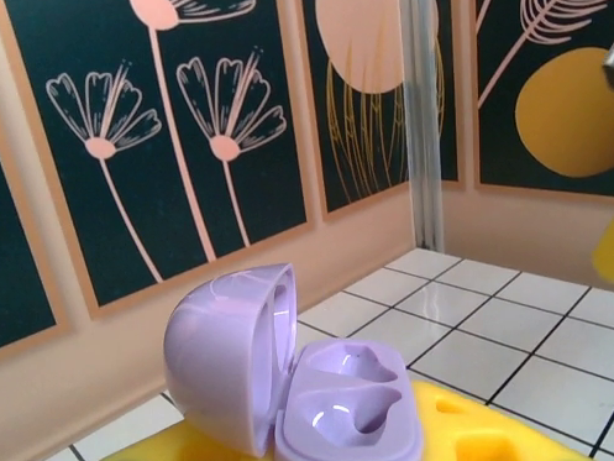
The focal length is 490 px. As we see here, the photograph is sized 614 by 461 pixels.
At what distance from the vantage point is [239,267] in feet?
2.15

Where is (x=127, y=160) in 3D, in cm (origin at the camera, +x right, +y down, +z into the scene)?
(-19.2, -7.6, 53.8)

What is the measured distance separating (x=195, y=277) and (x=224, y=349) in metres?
0.57

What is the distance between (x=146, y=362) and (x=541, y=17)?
27.36 inches

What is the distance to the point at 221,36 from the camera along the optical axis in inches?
23.18

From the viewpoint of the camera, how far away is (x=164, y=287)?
590 mm

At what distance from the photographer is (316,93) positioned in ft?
2.29

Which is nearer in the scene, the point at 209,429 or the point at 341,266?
the point at 209,429

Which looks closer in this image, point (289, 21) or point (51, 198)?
point (51, 198)

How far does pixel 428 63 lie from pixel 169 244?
51.5cm

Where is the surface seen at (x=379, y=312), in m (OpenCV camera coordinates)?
(0.101, 0.113, 0.670)

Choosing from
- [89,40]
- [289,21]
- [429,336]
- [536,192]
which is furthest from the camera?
[536,192]

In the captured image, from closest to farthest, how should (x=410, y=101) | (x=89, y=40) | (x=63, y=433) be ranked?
(x=89, y=40), (x=63, y=433), (x=410, y=101)

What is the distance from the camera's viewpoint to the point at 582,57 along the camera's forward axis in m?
0.64

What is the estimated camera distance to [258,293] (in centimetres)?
7.3

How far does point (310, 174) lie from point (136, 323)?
1.018 ft

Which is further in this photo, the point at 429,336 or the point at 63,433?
the point at 429,336

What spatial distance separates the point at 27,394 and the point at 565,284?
0.67m

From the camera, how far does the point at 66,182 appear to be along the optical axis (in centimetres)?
50.1

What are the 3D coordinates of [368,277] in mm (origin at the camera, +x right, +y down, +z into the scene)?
(99, 75, 775)

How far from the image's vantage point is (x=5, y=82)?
1.493 feet

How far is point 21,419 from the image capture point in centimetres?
50.6

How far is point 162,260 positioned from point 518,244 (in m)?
0.56
